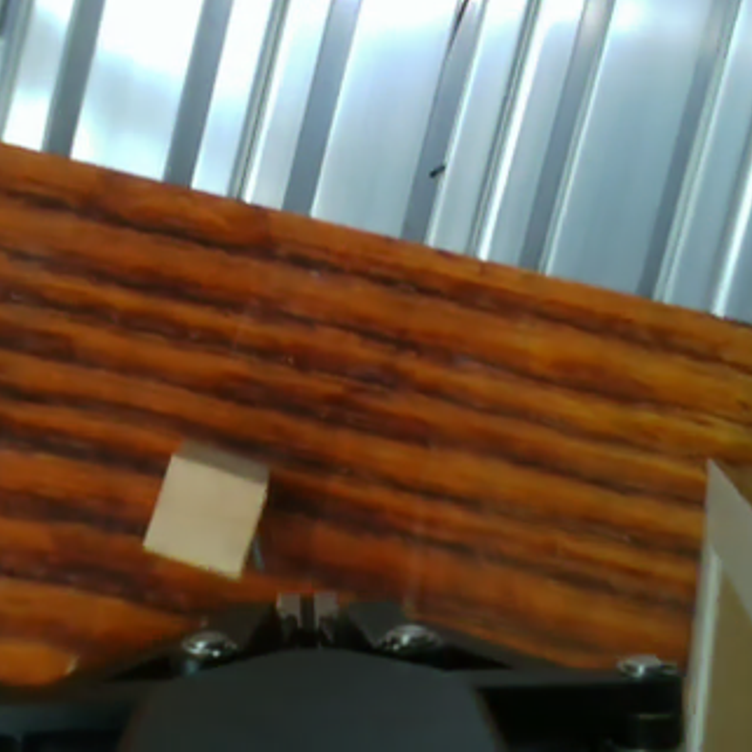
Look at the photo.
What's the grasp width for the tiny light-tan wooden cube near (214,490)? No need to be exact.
3 centimetres
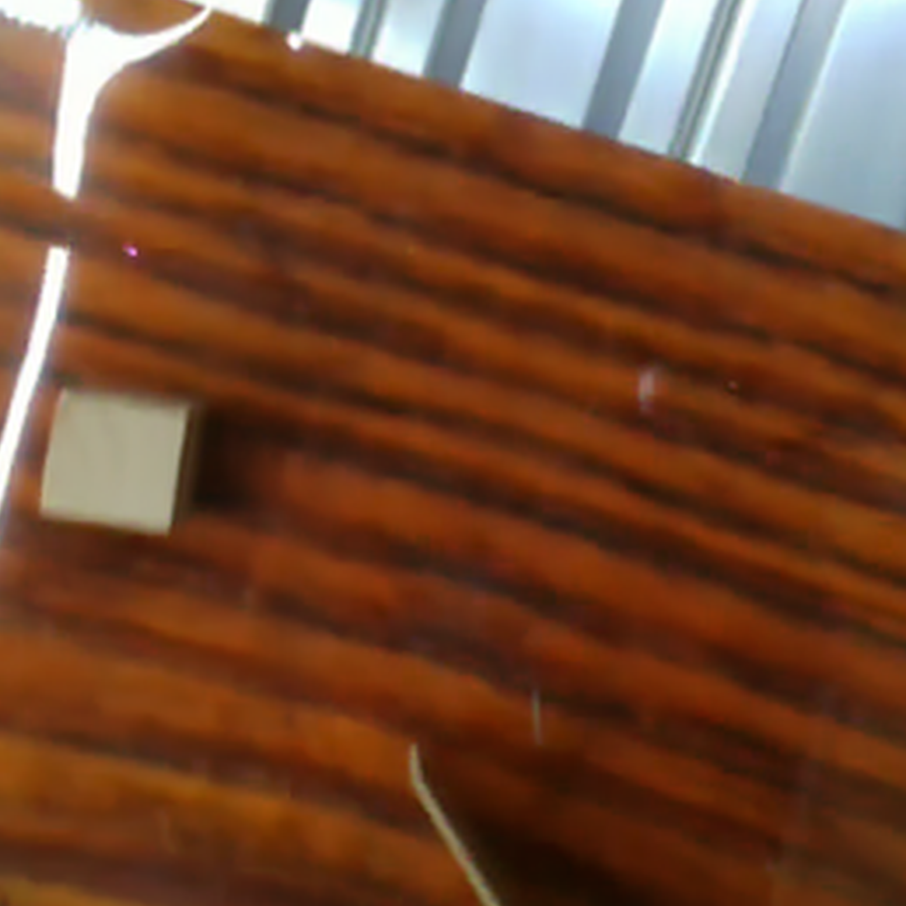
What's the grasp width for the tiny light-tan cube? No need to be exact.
3 centimetres
